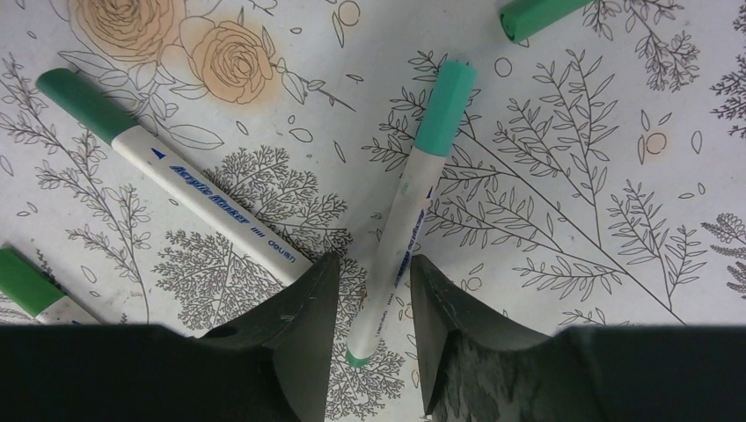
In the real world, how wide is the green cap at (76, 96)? roughly 0.013 meters
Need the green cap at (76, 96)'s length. About 0.032 meters.
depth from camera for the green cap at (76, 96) About 0.131 meters from the camera.
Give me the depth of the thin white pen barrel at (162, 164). Around 0.135 meters.
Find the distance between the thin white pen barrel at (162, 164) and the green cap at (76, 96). It's about 0.037 meters.
